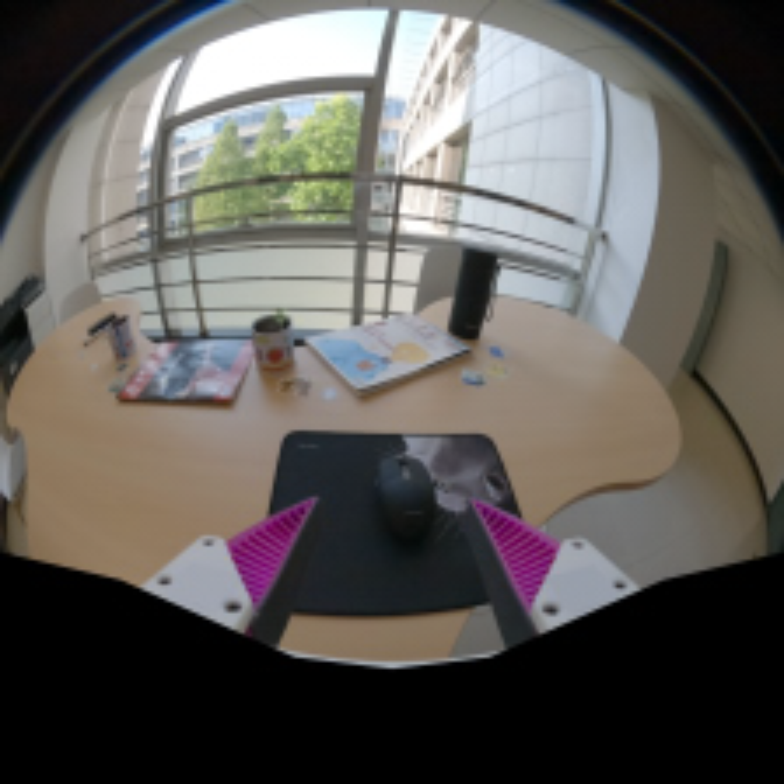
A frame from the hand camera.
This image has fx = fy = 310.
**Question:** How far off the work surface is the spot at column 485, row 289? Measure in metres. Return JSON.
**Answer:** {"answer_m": 0.126}

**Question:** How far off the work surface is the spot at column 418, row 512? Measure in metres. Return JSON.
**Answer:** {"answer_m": 0.040}

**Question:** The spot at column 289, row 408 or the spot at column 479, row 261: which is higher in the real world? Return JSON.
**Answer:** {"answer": "spot at column 479, row 261"}

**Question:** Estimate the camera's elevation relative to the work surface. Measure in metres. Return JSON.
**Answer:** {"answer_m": 0.311}

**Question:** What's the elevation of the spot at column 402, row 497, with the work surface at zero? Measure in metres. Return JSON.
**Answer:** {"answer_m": 0.042}

